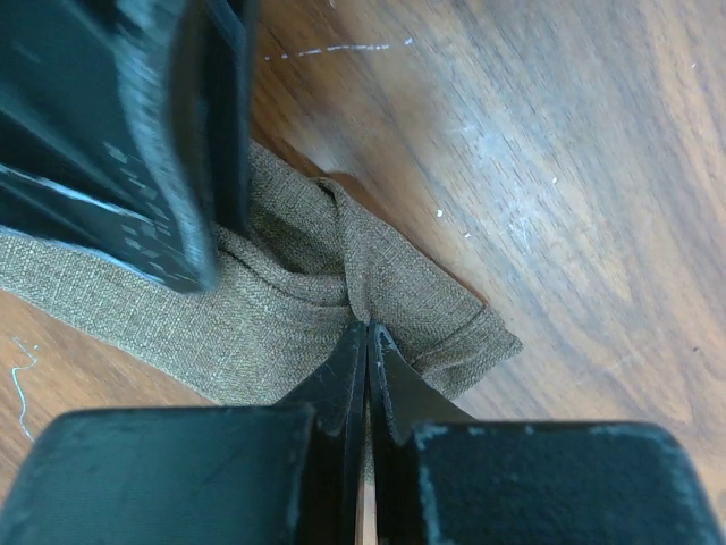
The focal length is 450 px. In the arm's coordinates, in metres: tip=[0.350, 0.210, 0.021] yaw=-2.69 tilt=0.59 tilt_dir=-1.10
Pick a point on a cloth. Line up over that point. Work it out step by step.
Cloth: at (321, 266)
Going straight down, the gripper lands at: (368, 320)
Error right in the image: about -0.015 m
Error up in the image: about 0.022 m
Image right, in the arm's axes = (cos(yaw), sin(yaw)) = (cos(-2.69), sin(-2.69)) = (-0.900, -0.436)
Image up, in the arm's axes = (-sin(yaw), cos(yaw)) = (0.436, -0.900)
Move = error right * image right + error up * image up = -0.015 * (-0.900, -0.436) + 0.022 * (0.436, -0.900) = (0.023, -0.013) m
Goal = tip + move = (0.350, 0.210) + (0.023, -0.013) = (0.373, 0.197) m
Distance to move = sqrt(0.023^2 + (-0.013)^2) = 0.026 m
Lined up to begin with (within 0.02 m)? 0.026 >= 0.02, so no
